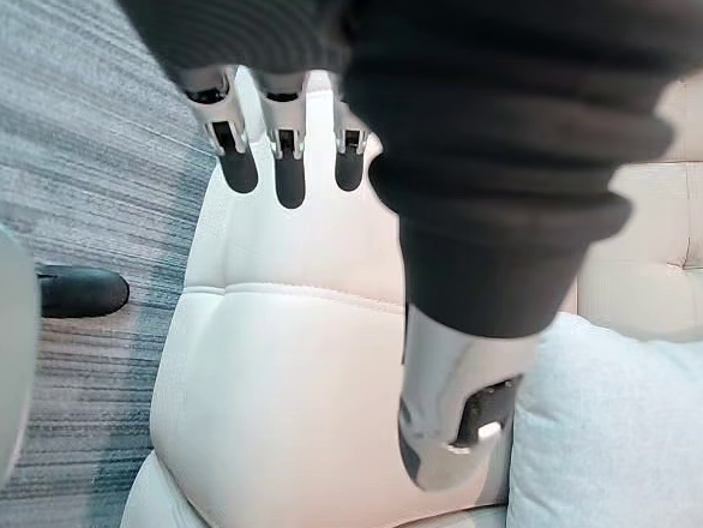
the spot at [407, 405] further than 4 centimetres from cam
yes
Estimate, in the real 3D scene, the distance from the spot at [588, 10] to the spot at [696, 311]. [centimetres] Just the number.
77.2
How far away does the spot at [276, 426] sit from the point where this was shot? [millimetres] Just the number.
319
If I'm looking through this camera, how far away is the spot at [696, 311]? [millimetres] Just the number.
592
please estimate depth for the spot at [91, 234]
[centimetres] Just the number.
53.1
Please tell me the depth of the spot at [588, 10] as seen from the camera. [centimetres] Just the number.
4.3
